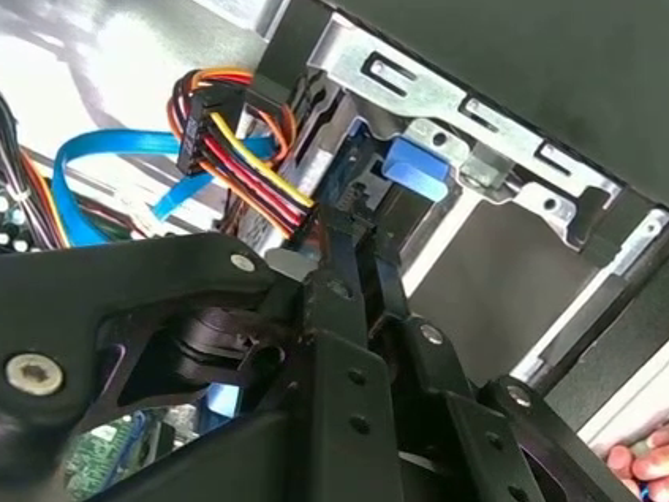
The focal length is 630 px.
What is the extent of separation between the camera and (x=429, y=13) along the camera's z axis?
0.427 ft

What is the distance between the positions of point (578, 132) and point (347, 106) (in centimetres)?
6.3

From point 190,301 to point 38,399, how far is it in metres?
0.035

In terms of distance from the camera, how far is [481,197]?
0.556 ft

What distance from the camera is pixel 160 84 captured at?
0.989 feet

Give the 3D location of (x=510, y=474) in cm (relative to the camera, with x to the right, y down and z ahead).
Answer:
(2.5, 3.2, 8.9)

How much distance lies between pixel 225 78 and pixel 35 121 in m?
0.178

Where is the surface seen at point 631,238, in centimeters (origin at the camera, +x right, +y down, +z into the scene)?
(7.6, -0.3, 16.5)

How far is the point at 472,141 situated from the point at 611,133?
0.033m

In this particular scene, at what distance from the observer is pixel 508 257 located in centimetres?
24.1

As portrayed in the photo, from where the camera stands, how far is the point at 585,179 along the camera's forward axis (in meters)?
0.155

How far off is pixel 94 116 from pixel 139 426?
17.8 centimetres

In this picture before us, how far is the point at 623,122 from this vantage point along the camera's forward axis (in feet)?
0.472

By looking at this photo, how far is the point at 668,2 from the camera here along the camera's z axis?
133 mm

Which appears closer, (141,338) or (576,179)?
(141,338)

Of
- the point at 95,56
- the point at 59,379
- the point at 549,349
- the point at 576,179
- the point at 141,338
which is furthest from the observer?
the point at 95,56

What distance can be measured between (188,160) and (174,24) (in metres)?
0.153

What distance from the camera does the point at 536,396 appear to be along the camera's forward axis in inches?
5.01

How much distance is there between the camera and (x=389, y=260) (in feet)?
0.493

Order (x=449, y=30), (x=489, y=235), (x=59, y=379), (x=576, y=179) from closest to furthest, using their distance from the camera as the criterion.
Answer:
(x=59, y=379)
(x=449, y=30)
(x=576, y=179)
(x=489, y=235)

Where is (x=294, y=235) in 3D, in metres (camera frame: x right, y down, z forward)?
(-0.010, -0.004, 0.161)

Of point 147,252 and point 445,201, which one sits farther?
point 445,201

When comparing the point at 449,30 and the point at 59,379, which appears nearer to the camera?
the point at 59,379
